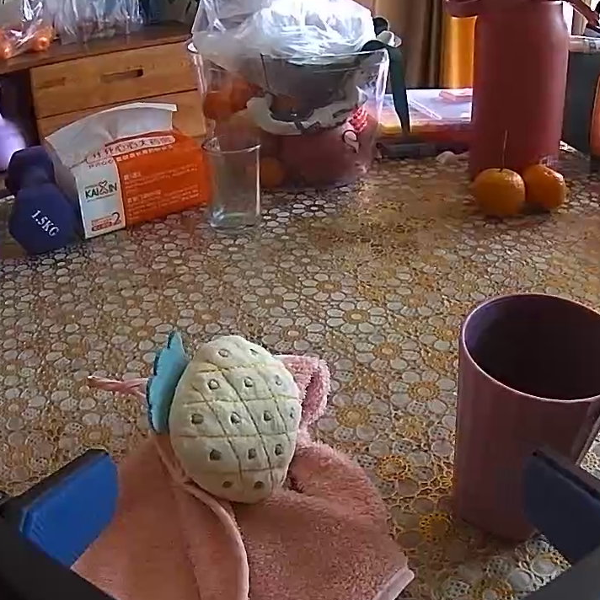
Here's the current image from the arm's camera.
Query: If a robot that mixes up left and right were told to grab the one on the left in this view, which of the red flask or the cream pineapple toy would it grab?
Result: the red flask
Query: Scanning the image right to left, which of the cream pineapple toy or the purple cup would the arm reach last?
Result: the cream pineapple toy
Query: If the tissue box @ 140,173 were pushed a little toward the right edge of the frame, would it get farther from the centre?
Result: no
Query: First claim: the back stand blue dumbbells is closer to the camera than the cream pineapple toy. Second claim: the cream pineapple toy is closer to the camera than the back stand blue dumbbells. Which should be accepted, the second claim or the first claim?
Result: the second claim
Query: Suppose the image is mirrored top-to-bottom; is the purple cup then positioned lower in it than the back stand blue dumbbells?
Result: no
